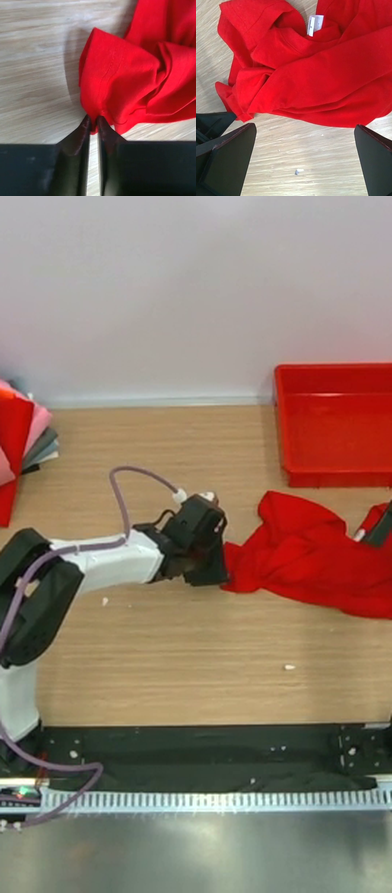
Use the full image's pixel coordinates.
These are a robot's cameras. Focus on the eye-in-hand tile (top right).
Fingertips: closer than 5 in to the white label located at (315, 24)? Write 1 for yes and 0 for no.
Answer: 0
